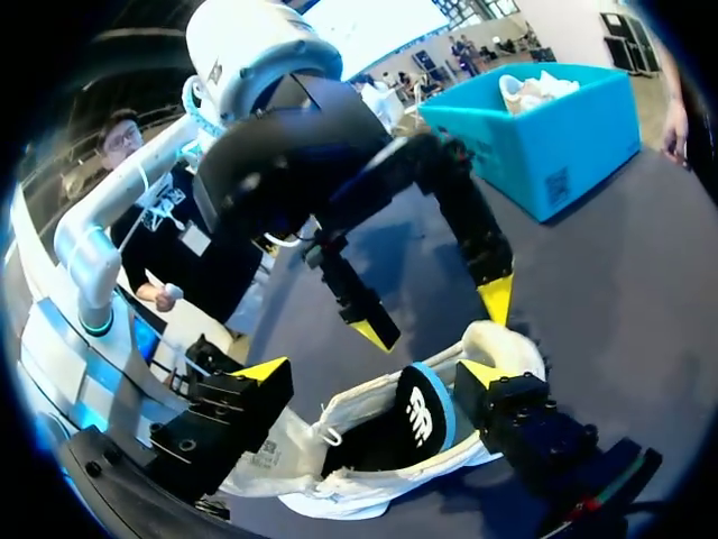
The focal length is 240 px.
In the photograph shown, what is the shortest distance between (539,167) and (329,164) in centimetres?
23.2

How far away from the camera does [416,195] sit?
468 millimetres

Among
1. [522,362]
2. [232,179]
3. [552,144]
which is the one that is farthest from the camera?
[552,144]

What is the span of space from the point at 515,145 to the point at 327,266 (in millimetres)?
226

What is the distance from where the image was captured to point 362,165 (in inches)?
4.15

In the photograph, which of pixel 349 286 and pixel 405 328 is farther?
pixel 405 328

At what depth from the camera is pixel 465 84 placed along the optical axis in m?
0.389

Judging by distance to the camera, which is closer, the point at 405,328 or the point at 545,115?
the point at 545,115

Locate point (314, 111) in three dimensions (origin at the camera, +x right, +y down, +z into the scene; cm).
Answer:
(-2.6, -7.1, 8.1)

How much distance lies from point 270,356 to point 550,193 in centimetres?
54.5

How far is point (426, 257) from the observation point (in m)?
0.339

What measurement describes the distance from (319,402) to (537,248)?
0.344m

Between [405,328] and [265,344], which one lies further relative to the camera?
[265,344]

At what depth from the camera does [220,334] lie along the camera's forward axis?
2596mm

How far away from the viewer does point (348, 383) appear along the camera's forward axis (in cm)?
28.2

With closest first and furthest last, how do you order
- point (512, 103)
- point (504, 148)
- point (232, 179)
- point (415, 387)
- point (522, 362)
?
point (232, 179), point (522, 362), point (415, 387), point (504, 148), point (512, 103)

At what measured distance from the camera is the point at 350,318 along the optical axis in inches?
6.92

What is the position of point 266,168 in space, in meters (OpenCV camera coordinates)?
(-0.035, -0.035, 0.065)

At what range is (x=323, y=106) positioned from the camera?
0.087 meters

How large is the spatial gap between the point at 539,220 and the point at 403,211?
0.274 metres

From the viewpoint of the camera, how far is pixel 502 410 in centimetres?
6.1

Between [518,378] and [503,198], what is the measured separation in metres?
0.320

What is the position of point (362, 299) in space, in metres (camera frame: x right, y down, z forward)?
(-0.009, 0.017, 0.178)
